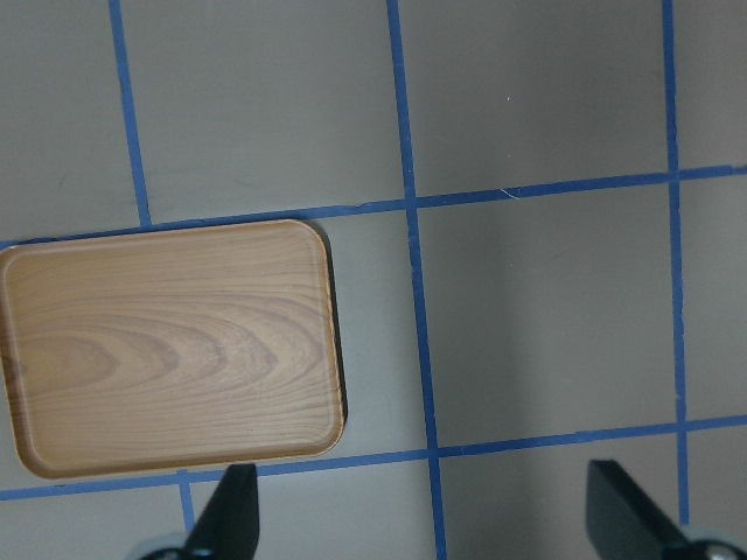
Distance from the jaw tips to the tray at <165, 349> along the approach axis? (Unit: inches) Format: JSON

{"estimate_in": 13.5}

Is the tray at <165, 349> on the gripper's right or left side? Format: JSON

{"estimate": "left"}

